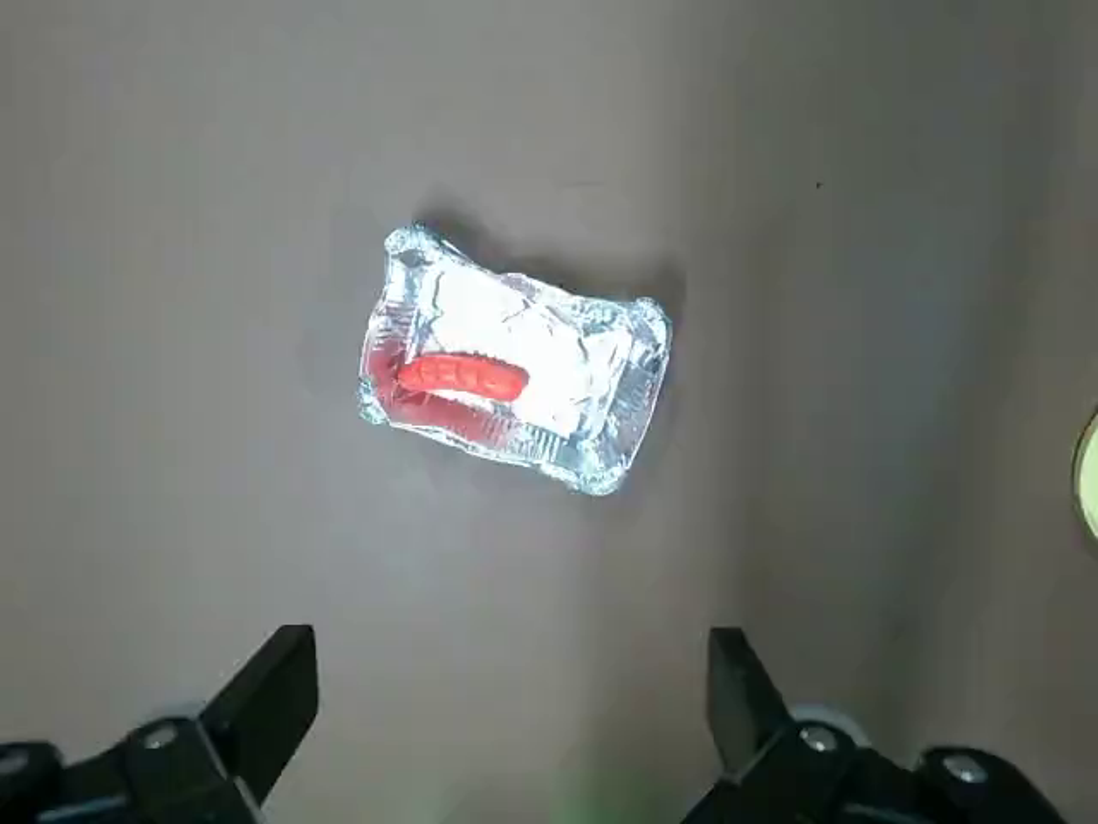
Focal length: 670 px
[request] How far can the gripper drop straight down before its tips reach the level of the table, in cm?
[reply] roughly 40.4 cm
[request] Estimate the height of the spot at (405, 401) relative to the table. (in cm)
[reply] roughly 2.7 cm
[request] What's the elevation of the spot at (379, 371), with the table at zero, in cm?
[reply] roughly 2.7 cm
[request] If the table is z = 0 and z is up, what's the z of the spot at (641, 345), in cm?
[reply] roughly 4.3 cm
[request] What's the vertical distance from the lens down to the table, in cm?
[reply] roughly 54.3 cm
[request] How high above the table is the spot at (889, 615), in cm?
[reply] roughly 0.0 cm
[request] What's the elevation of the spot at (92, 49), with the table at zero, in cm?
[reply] roughly 0.0 cm
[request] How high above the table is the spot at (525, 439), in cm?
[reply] roughly 2.5 cm
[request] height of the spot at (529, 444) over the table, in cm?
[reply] roughly 2.7 cm
